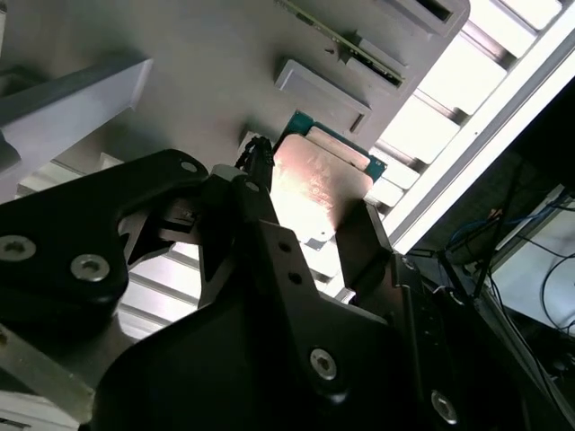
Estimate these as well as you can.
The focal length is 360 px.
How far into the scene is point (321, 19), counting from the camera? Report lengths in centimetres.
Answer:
19.1
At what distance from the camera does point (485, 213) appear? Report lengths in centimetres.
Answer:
124.7
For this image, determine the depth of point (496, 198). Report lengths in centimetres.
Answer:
121.5
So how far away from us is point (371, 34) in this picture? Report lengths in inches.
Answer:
7.7
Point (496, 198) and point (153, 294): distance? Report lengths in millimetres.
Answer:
1241
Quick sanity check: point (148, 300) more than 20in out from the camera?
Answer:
Nope
